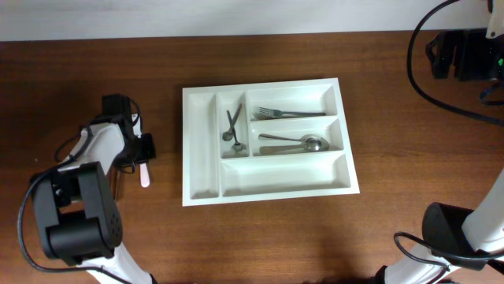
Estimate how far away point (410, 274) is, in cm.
59.8
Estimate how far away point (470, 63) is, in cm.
48.5
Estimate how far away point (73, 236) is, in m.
0.481
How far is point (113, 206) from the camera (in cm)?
52.1
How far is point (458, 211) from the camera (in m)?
0.492
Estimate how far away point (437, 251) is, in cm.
47.9
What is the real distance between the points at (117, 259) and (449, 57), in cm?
56.5
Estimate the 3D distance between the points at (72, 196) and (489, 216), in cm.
54.5
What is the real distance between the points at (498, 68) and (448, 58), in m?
0.069
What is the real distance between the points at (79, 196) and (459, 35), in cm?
57.5
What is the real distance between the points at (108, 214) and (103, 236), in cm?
2.9
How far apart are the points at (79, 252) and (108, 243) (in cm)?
4.2
